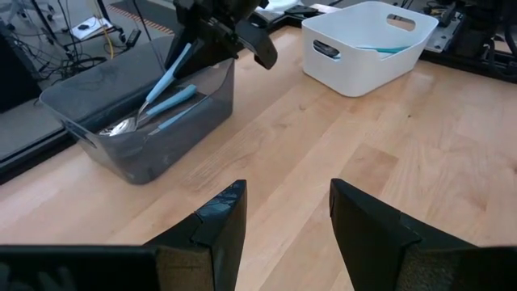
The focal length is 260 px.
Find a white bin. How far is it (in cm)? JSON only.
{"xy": [352, 28], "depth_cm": 49.0}
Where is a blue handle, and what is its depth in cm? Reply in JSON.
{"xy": [183, 95], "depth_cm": 39.0}
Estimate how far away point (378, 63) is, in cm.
36.8
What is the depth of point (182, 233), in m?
0.062
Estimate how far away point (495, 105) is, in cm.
39.0
